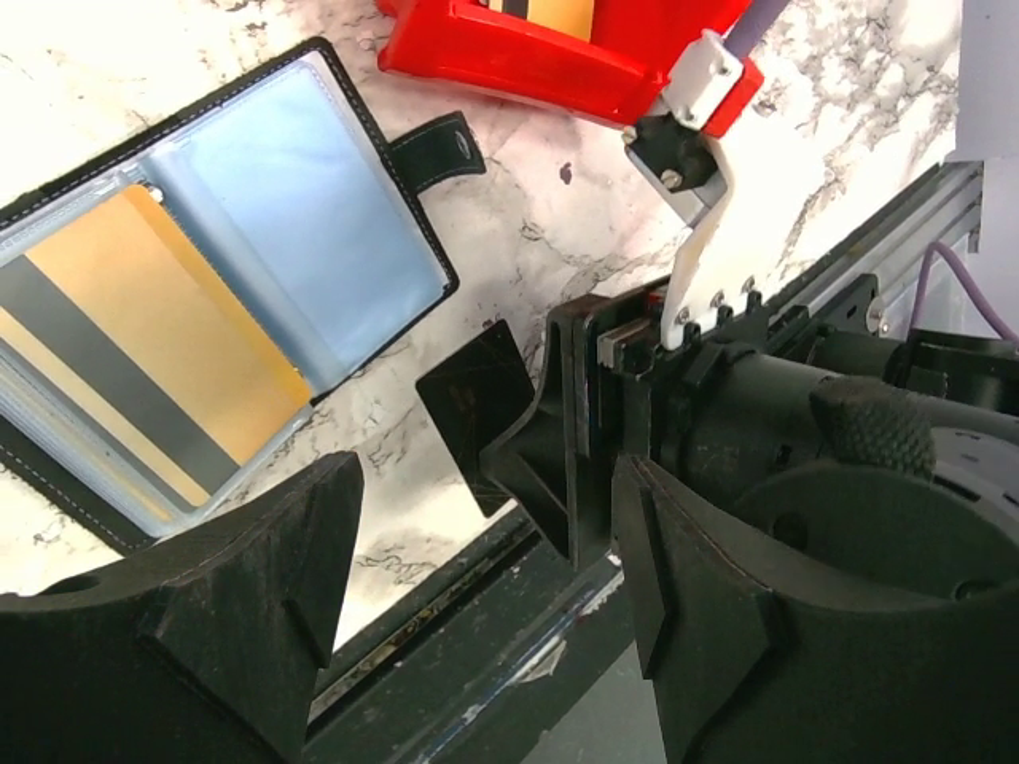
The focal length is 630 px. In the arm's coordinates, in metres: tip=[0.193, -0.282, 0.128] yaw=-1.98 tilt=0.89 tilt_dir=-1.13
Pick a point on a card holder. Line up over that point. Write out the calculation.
Card holder: at (210, 274)
Spot straight below the gripper: (315, 386)
Gap right in the image ≈ -0.034 m
Gap up in the image ≈ 0.042 m
Image right, in the arm's axes = (cos(yaw), sin(yaw)) = (cos(-1.98), sin(-1.98)) = (-0.398, -0.917)
Image up, in the arm's axes = (-sin(yaw), cos(yaw)) = (0.917, -0.398)
Move = gap right * image right + gap up * image up = -0.034 * (-0.398, -0.917) + 0.042 * (0.917, -0.398) = (0.052, 0.014) m
New position = tip + move = (0.193, -0.282) + (0.052, 0.014) = (0.245, -0.268) m
Distance to move = sqrt(0.052^2 + 0.014^2) = 0.054 m
Lined up before moving (within 0.02 m)? 0.054 >= 0.02, so no
